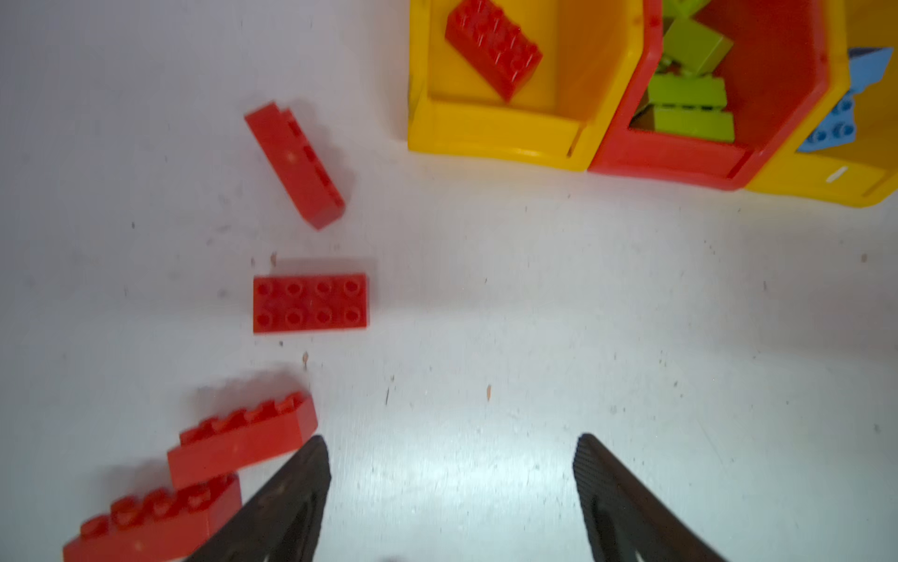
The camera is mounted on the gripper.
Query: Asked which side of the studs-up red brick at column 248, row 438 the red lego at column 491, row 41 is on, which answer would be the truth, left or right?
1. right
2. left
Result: 1.
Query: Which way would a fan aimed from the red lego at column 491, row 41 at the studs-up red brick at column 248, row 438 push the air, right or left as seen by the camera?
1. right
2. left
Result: 2.
